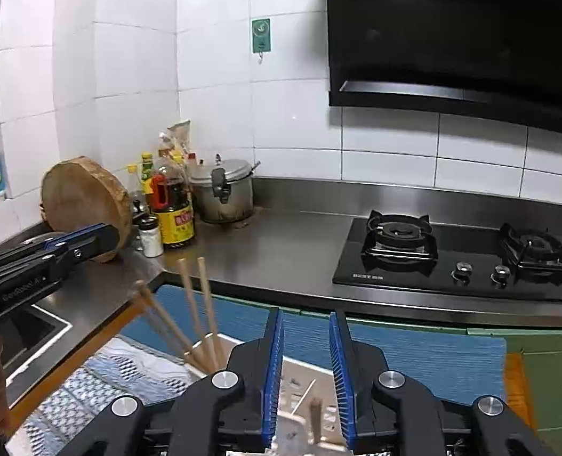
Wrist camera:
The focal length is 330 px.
<question>The spot at pixel <264, 236> is how far from the spot at pixel <40, 366>, in centimeters? Leave out the unit.</question>
<answer>72.3</answer>
<question>How far is the spot at pixel <59, 446> from me, looking through this camera, in centimeters? Leave out the unit.</question>
<answer>30.6</answer>
<question>Determine whether the spot at pixel <40, 366> is positioned farther from the camera than the spot at pixel <432, 385>. (yes/no)</question>
<answer>Yes.</answer>
<question>please estimate depth for the spot at pixel <242, 177>
I need it in centimeters. Leave out the unit.</question>
<answer>106.4</answer>
